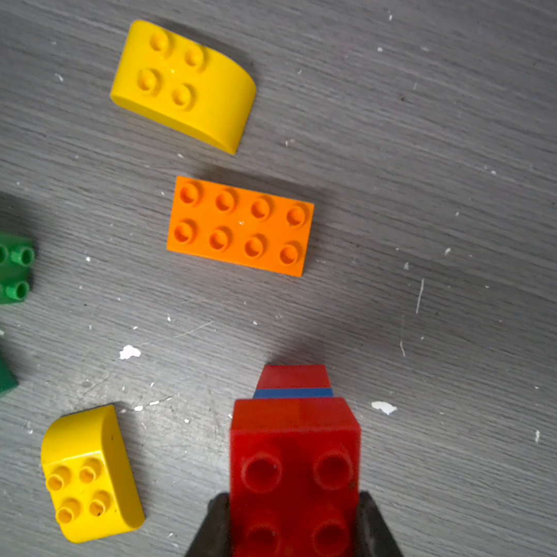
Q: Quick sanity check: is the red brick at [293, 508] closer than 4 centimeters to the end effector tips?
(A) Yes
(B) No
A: A
